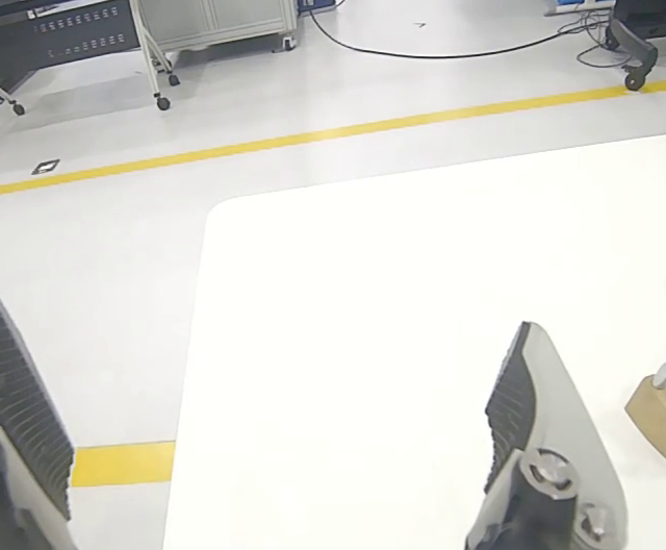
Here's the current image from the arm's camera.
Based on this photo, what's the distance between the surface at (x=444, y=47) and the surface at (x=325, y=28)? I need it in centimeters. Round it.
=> About 86 cm, straight-line.
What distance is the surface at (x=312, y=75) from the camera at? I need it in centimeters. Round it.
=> Close to 258 cm.
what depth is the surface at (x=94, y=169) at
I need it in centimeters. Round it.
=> Maybe 213 cm.
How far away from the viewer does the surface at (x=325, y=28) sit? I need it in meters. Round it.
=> Depth: 3.11 m.
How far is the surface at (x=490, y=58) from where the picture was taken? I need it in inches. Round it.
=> The surface at (x=490, y=58) sits about 96 in away.
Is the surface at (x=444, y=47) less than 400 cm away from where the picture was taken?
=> Yep.
